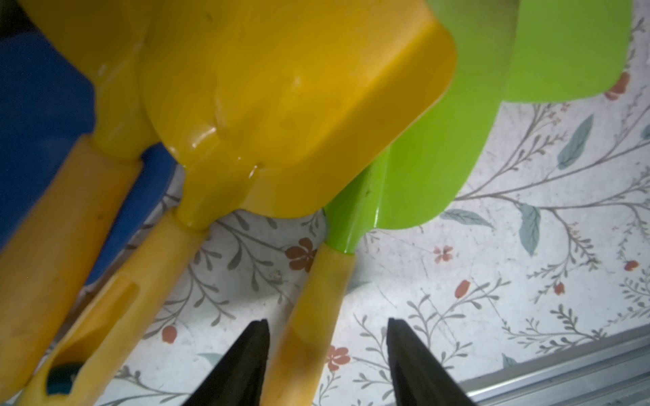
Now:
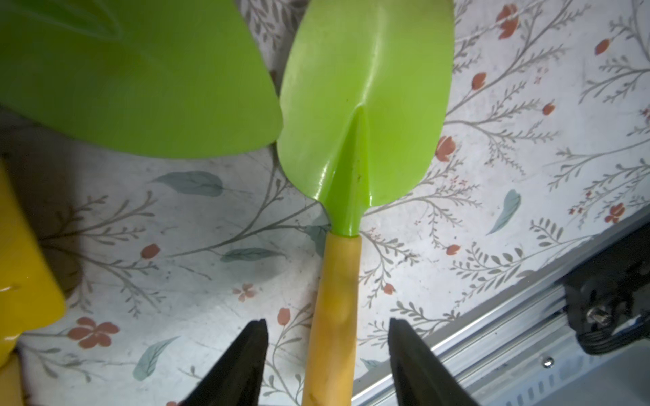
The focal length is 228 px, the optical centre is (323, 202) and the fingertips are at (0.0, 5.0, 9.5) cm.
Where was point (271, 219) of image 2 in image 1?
[498, 187]
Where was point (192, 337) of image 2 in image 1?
[379, 286]
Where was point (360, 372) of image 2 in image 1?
[494, 367]
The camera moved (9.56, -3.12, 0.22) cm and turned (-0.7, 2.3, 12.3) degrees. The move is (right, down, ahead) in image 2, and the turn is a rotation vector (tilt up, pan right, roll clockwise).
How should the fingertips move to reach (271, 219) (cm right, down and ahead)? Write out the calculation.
In image 1: (498, 187)
Lens distortion: small
With the camera's turn undone = (498, 187) rotated by (0.7, -2.3, -12.3) degrees = (477, 150)
Parallax in x = 477 - 271 = 206 px
Pixels from centre = 477 - 323 = 154 px
Depth = (focal length * move right - pixels from centre * move ahead) / parallax = (228 * 9.56 - 154 * 0.22) / 206 = (2179.68 - 33.88) / 206 = 2145.8 / 206 = 10.4 cm
Right of the camera = (x - centre x) * depth / focal length = (271 - 323) * 10.4 / 228 = -2.4 cm
Down from the camera = (y - centre y) * depth / focal length = (219 - 202) * 10.4 / 228 = 0.8 cm
Offset = (right, down, depth) - fingertips = (-2.4, 0.8, 10.4) - (0.0, 5.0, 9.5) = (-2.4, -4.2, 0.9) cm
Between the fingers? no
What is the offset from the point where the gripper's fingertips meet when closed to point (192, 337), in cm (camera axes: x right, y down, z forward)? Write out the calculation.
In image 1: (379, 286)
Lens distortion: small
With the camera's turn undone = (379, 286) rotated by (0.7, -2.3, -12.3) degrees = (385, 269)
Parallax in x = 385 - 192 = 193 px
Pixels from centre = 385 - 323 = 62 px
Depth = (focal length * move right - pixels from centre * move ahead) / parallax = (228 * 9.56 - 62 * 0.22) / 193 = (2179.68 - 13.64) / 193 = 2166.04 / 193 = 11.2 cm
Right of the camera ~ -6.5 cm
Down from the camera ~ 6.3 cm
Offset = (right, down, depth) - fingertips = (-6.5, 6.3, 11.2) - (0.0, 5.0, 9.5) = (-6.5, 1.3, 1.7) cm
Between the fingers? no
